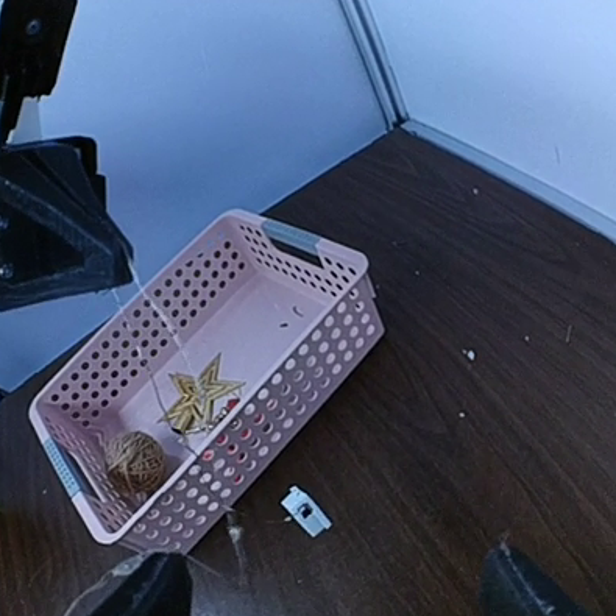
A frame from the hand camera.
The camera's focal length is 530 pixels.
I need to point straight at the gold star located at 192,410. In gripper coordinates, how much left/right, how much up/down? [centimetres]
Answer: In the end effector's frame, pointing the fingers straight at the gold star located at 192,410 calls for a shift of 12.9 centimetres left and 20.0 centimetres down.
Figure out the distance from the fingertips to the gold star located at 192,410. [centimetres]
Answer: Around 40.9 centimetres to the gold star located at 192,410.
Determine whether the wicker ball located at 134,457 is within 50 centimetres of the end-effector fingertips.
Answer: Yes
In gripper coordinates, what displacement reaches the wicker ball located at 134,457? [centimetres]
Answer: In the gripper's frame, the offset from the fingertips to the wicker ball located at 134,457 is 16.4 centimetres left, 20.0 centimetres down and 26.1 centimetres forward.
